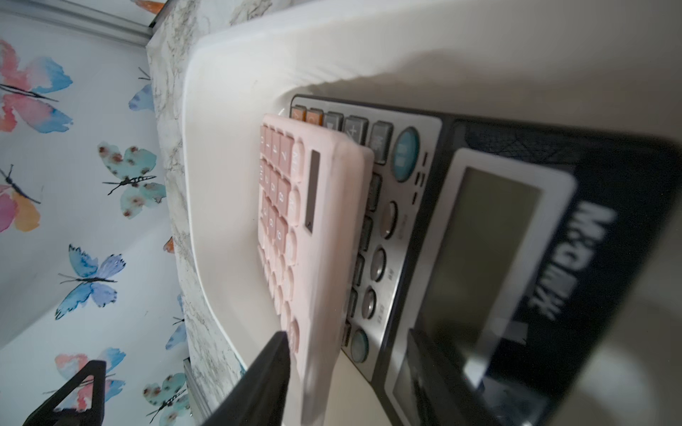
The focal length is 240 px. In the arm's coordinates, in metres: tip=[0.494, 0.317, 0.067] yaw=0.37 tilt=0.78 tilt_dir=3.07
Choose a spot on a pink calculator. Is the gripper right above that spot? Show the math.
Pink calculator: pixel (306, 145)
Spot straight below the gripper: (384, 315)
Offset right in the image ≈ -0.024 m
Offset up in the image ≈ 0.075 m
Image right, in the arm's axes = (cos(yaw), sin(yaw)) = (cos(0.37), sin(0.37)) = (0.932, 0.362)
Image up, in the arm's axes = (-sin(yaw), cos(yaw)) = (-0.362, 0.932)
Move = offset right · image right + offset up · image up = -0.024 · (0.932, 0.362) + 0.075 · (-0.362, 0.932) = (-0.050, 0.061) m
New position = tip + move = (0.494, 0.317) + (-0.050, 0.061) = (0.444, 0.378) m
Length of the move = √((-0.050)² + 0.061²) = 0.079 m
Lined up (within 0.02 m)? 0.079 ≥ 0.02, so no
